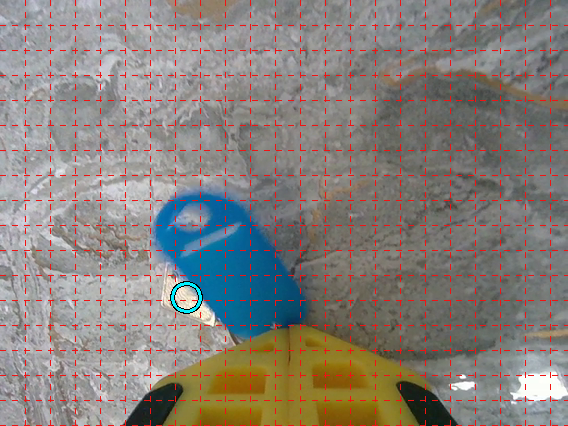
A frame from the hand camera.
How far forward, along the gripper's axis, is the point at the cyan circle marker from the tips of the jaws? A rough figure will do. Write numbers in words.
sixteen millimetres
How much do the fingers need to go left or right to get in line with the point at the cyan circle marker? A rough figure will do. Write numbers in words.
thirty-one millimetres to the left
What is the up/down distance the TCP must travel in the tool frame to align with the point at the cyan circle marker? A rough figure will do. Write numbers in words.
three millimetres up
